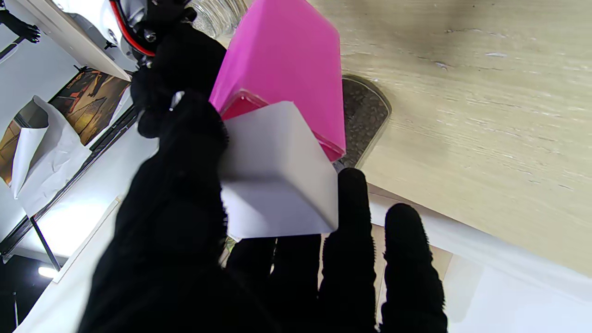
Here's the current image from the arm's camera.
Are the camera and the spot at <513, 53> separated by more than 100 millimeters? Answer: Yes
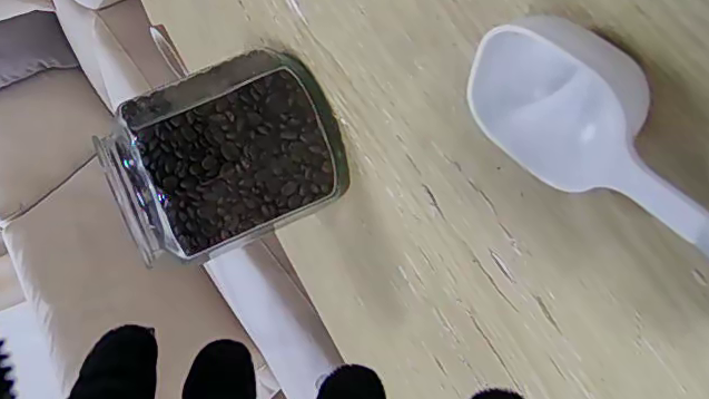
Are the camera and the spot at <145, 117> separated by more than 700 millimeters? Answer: No
